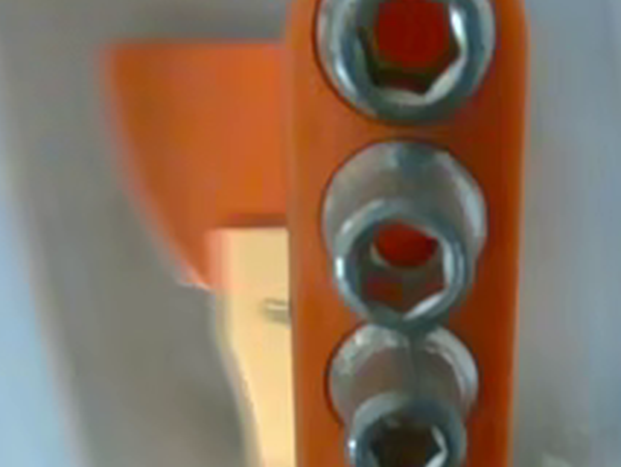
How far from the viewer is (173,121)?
0.956 feet

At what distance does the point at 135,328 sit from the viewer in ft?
0.975

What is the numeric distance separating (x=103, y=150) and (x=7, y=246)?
0.042 m

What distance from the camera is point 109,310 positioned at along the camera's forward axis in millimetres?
297

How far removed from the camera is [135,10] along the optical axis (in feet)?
0.952

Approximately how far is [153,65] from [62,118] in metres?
0.031

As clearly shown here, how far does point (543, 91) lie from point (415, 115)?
0.240 m

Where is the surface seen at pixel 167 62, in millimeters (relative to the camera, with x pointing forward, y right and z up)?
(290, -41, 49)

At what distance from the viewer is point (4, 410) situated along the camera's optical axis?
11.80 inches

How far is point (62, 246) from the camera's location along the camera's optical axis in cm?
29.6

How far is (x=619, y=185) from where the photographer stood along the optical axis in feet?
0.957

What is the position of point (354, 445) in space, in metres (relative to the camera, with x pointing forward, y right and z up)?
(0.066, 0.003, -0.015)

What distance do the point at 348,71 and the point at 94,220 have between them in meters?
0.243

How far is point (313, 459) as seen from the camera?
0.071 metres

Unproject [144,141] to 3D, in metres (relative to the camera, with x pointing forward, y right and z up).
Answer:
(0.293, -0.049, 0.026)

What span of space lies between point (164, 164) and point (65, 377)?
0.073 meters

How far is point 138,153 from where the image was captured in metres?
0.293
